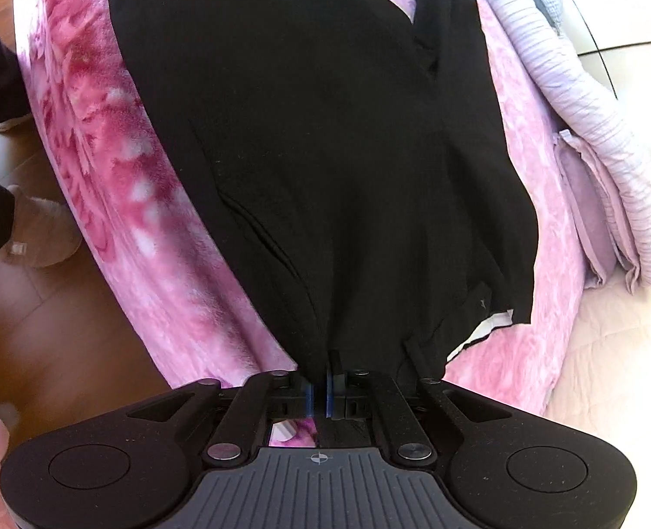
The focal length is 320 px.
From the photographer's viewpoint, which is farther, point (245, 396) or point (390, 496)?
point (245, 396)

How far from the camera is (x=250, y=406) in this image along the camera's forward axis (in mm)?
73

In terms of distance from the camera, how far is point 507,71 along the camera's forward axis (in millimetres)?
484

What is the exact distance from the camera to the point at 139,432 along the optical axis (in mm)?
54

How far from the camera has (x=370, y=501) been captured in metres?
0.042

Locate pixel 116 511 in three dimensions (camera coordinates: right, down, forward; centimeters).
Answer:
(-3.3, 3.9, 3.1)

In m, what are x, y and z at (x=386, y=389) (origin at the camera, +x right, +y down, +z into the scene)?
(0.017, 0.034, 0.084)

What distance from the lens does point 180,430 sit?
0.194ft

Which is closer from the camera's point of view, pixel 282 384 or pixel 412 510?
pixel 412 510

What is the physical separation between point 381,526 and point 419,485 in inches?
0.46

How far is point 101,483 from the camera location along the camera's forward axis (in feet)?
0.120

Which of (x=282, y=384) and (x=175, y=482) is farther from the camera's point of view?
(x=282, y=384)

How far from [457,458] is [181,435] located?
58mm

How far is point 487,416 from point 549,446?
23 millimetres

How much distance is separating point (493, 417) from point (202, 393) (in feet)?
0.256

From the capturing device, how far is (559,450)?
0.151 feet

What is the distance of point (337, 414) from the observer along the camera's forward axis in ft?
0.308

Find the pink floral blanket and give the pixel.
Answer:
(116,175)
